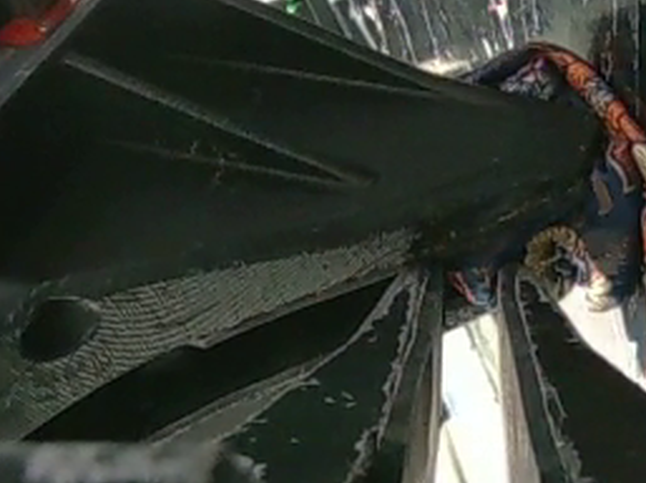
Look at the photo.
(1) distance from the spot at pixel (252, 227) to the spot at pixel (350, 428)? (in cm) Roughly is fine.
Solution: 5 centimetres
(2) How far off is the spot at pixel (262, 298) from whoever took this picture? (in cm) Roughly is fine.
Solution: 14 centimetres
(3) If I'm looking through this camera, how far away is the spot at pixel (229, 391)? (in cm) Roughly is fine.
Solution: 16 centimetres
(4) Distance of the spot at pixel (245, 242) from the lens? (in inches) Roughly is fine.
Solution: 5 inches
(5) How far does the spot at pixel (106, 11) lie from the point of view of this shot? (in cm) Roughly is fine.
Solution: 16 centimetres
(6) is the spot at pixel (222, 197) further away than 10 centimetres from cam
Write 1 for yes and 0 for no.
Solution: 1
